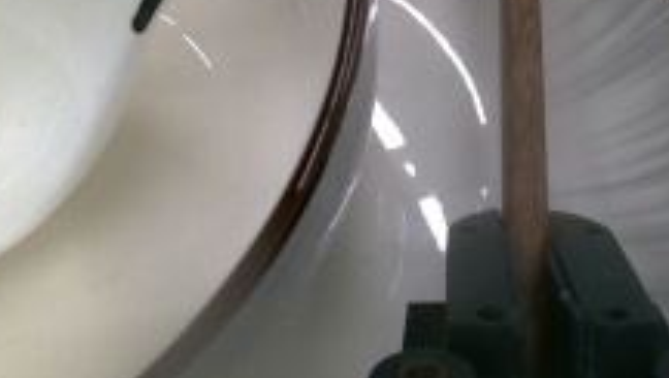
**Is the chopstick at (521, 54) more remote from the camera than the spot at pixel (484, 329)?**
Yes

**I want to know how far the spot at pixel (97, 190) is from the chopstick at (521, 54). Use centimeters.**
8.1 cm

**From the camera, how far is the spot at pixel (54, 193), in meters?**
0.123 m

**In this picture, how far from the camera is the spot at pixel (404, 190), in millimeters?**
127 mm

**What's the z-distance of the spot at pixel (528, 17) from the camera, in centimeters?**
10.5 cm

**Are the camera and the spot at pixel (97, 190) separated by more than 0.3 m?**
No

